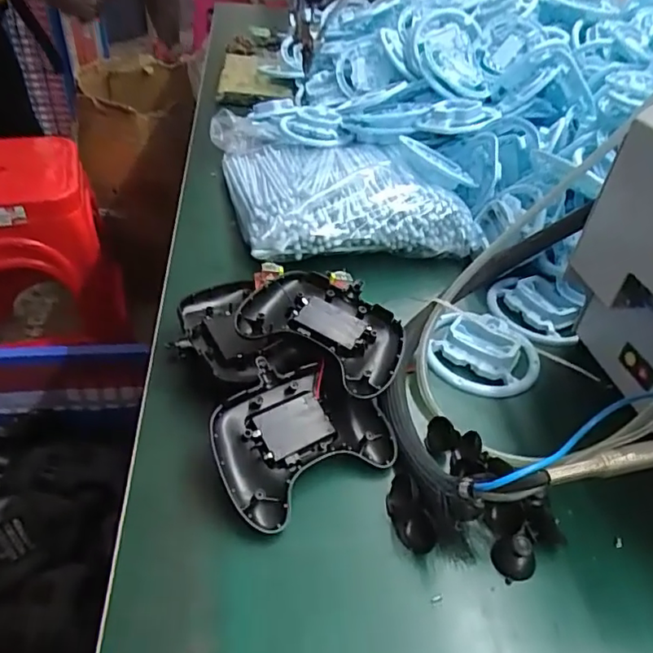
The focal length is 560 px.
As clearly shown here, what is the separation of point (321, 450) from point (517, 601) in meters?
0.153

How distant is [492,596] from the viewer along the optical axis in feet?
1.089

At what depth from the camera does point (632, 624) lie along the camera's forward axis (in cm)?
33.7

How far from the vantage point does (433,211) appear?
23.12 inches

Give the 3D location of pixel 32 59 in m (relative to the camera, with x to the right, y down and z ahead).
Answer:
(-1.262, -1.150, 2.399)

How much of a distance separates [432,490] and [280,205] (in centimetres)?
35.7

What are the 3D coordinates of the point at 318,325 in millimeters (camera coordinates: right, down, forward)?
(-6, -1, 433)

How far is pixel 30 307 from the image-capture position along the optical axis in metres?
1.905

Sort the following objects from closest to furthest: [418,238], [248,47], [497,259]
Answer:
[497,259], [418,238], [248,47]

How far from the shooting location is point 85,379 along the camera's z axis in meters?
0.979

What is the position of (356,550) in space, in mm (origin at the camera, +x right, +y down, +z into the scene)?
(18, 139, 345)

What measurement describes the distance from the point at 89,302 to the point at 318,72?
1.110 m

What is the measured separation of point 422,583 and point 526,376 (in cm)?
21.5

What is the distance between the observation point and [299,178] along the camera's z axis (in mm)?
667

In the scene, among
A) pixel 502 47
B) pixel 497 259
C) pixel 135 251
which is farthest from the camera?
pixel 135 251

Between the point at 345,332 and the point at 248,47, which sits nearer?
the point at 345,332

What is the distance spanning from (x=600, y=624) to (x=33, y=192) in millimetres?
1332

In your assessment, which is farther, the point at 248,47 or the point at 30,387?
the point at 248,47

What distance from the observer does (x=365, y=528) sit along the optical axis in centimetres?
35.8

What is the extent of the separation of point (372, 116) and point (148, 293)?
3.680 ft

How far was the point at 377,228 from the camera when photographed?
56.9 cm

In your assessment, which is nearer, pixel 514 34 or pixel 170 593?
pixel 170 593

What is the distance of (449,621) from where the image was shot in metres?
0.318
